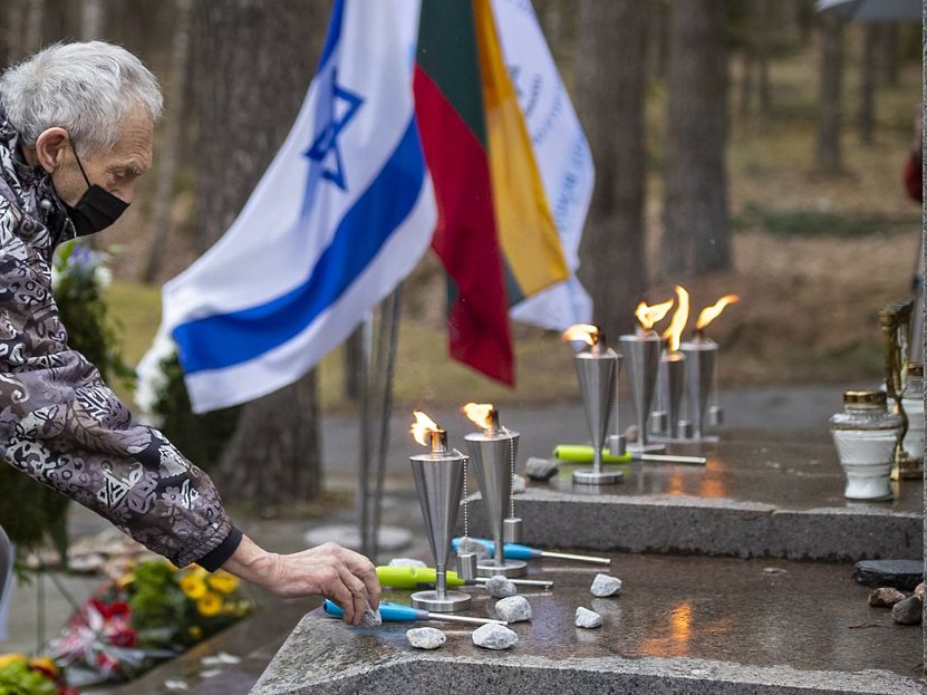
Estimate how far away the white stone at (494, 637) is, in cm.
282.8
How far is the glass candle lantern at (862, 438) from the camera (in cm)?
382.2
